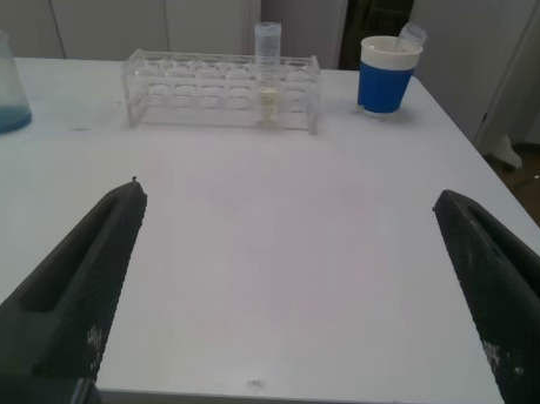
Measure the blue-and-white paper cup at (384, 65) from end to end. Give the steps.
Real size ≈ 9.9 cm
Endpoints: (370, 110), (394, 38)
Size in pixels = √((394 − 370)² + (110 − 38)²) = 76 px
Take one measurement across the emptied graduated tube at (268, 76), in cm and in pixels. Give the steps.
Real size ≈ 12.1 cm
Endpoints: (268, 22), (268, 127)
Size in pixels = 127 − 22 = 105 px
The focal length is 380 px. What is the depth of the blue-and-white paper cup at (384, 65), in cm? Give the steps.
Distance = focal length × real size ÷ size in pixels = 380 × 9.9 ÷ 76 = 49.5 cm
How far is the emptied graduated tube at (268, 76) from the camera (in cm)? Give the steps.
Distance = focal length × real size ÷ size in pixels = 380 × 12.1 ÷ 105 = 43.8 cm
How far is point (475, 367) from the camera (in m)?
0.246
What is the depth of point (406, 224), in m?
0.355
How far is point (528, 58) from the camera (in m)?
1.419
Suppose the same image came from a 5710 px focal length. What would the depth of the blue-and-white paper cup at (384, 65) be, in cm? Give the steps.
Distance = focal length × real size ÷ size in pixels = 5710 × 9.9 ÷ 76 = 743.8 cm
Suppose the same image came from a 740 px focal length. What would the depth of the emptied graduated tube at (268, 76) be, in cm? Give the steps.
Distance = focal length × real size ÷ size in pixels = 740 × 12.1 ÷ 105 = 85.3 cm
